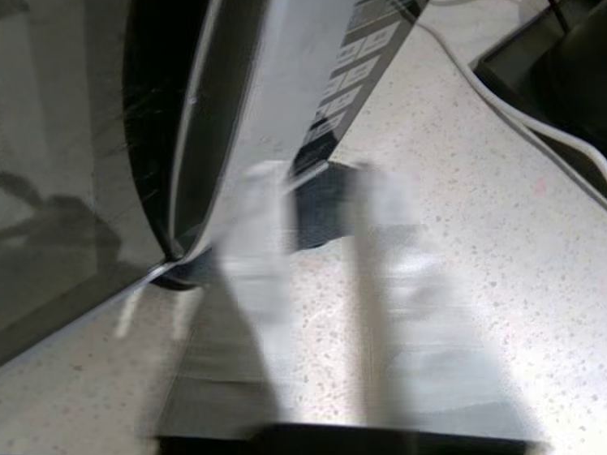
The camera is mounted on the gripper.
Q: How far is pixel 571,440 from where the picture was taken? Tell me briefly.
A: Its depth is about 331 mm.
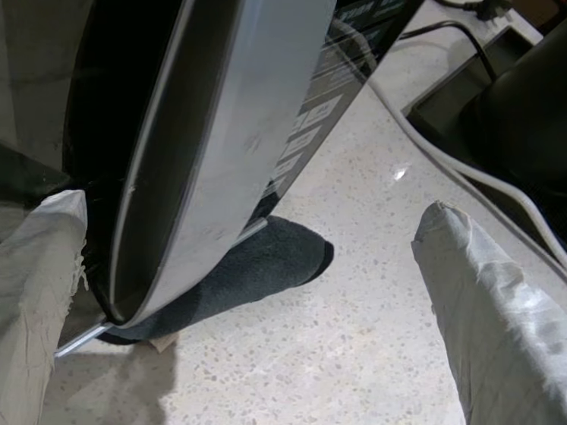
Q: How far is pixel 391,369 from where the picture was taken? Tell me briefly.
A: Its depth is about 322 mm.
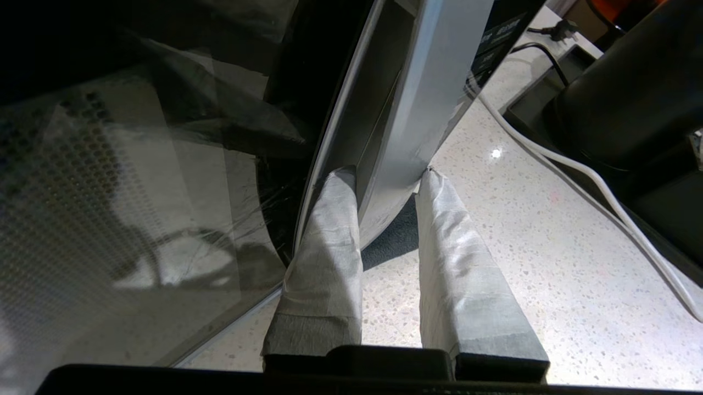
Q: How far is pixel 670,23 from where the picture was taken? Tell me briefly.
A: Its depth is about 304 mm.
